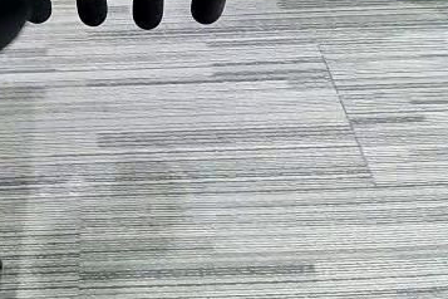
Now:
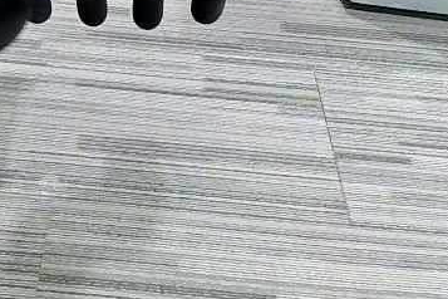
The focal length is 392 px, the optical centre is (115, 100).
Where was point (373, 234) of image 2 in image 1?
[398, 193]
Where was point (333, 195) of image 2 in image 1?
[354, 161]
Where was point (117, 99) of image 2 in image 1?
[129, 95]
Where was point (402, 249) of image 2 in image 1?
[429, 204]
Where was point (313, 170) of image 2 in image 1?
[331, 139]
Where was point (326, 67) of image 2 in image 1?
[329, 38]
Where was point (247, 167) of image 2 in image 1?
[266, 144]
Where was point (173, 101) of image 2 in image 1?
[185, 89]
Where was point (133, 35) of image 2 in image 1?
[135, 31]
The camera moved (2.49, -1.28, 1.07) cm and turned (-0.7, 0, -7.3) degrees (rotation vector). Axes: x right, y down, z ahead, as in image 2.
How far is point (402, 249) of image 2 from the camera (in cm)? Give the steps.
In image 1: (429, 204)
Lens distortion: small
Corrected for the turn = (429, 204) rotated by (0.7, 0, 7.3) degrees = (412, 238)
Disparity in y = 238 - 249 = -11 px
Pixels from centre = 238 - 100 = 138 px
Depth = (focal length * move down - pixels from centre * move ahead) / disparity = (392 * (-1.28) - 138 * 1.07) / (-11) = (-501.76 - 147.66) / (-11) = -649.42 / (-11) = 59.0 cm
